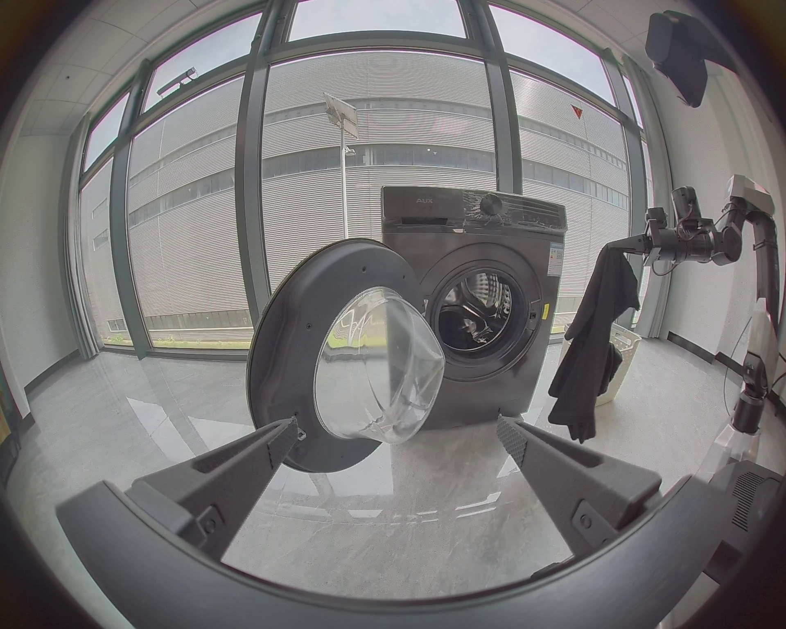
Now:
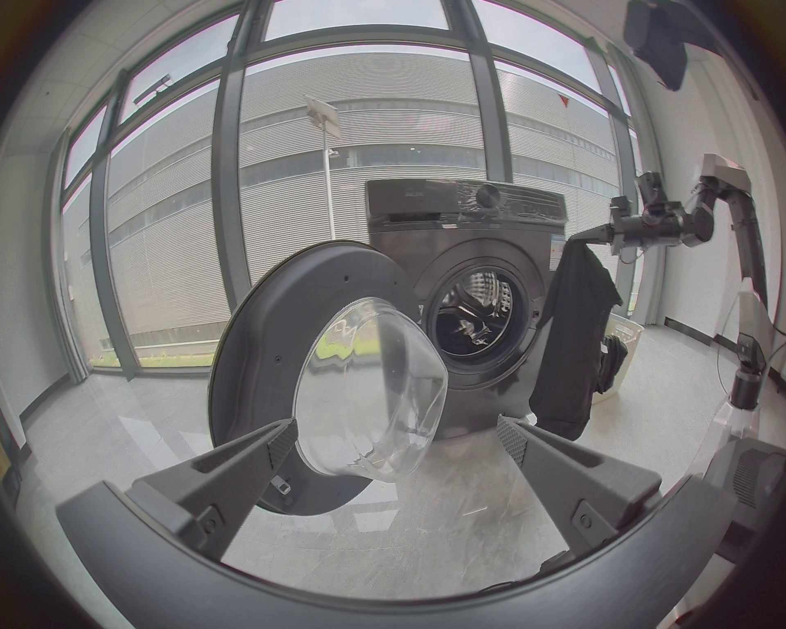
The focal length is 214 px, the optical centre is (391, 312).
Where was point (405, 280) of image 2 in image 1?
[413, 275]
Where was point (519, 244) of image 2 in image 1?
[519, 249]
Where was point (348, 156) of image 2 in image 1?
[364, 154]
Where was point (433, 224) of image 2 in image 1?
[440, 228]
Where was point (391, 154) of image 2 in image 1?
[407, 156]
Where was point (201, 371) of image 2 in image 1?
[211, 353]
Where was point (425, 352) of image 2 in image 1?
[428, 339]
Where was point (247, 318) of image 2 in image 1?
[285, 296]
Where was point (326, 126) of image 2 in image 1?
[344, 124]
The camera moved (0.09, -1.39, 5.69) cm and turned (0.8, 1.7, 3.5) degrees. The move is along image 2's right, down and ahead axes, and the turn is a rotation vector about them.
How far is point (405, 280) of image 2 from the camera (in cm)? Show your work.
Match in image 1: (413, 275)
Lens distortion: small
Corrected for the turn = (413, 275) rotated by (-0.8, -1.7, -3.5) degrees = (404, 277)
Parallax in y = 277 - 280 = -3 px, too small to triangulate
Estimated depth: about 41.3 cm
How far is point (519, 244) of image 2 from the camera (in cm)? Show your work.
Match in image 1: (519, 249)
Lens distortion: too large to triangulate
Estimated depth: about 50.6 cm
